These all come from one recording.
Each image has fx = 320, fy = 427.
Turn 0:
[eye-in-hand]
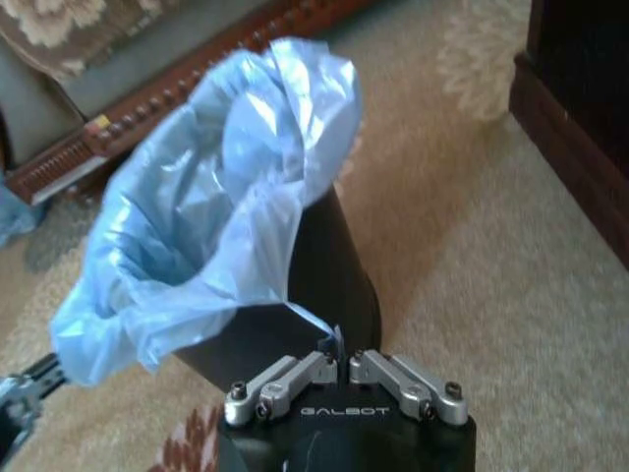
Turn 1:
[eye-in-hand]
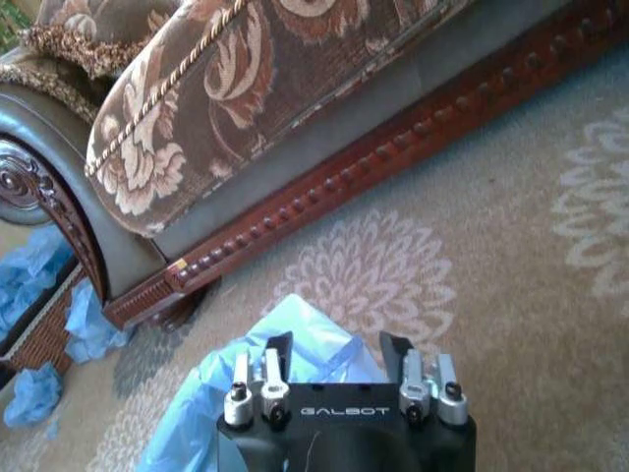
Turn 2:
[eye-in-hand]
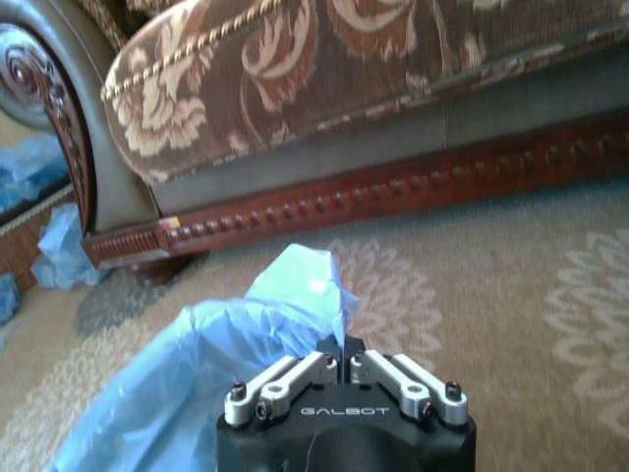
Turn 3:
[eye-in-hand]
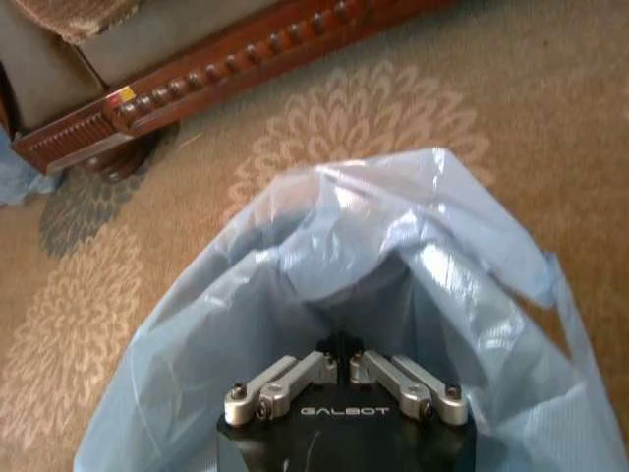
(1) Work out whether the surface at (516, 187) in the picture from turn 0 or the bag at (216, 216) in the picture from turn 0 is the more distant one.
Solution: The surface at (516, 187) in the picture from turn 0.
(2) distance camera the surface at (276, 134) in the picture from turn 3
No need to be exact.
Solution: 63 centimetres.
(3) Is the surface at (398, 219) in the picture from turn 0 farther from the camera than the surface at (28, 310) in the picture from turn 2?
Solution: No.
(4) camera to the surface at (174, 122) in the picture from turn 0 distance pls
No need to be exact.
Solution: 34 centimetres.
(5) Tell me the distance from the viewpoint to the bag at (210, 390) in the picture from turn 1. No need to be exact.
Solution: 28 centimetres.
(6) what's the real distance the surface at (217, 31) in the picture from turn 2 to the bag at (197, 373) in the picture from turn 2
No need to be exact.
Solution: 43 centimetres.
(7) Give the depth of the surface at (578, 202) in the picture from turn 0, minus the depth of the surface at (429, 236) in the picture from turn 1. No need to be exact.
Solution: -21 centimetres.
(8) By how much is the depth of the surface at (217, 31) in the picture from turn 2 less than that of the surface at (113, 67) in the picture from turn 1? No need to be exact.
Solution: 13 centimetres.
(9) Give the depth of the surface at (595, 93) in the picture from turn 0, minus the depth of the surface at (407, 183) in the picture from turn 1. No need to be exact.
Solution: -37 centimetres.
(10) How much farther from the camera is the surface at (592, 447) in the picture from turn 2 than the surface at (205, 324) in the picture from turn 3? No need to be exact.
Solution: 22 centimetres.
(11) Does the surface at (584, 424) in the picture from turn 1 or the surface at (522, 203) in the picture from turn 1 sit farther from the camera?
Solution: The surface at (522, 203) in the picture from turn 1.
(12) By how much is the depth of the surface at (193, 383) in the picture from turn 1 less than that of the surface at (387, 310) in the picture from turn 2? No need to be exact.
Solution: 32 centimetres.
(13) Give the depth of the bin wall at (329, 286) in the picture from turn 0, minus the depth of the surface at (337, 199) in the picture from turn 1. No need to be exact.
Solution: -37 centimetres.
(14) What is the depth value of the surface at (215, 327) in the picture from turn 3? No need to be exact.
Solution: 16 centimetres.
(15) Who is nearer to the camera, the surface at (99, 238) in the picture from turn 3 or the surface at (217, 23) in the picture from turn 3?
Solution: The surface at (217, 23) in the picture from turn 3.
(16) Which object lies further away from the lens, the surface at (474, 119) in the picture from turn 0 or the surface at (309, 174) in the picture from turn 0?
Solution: The surface at (474, 119) in the picture from turn 0.
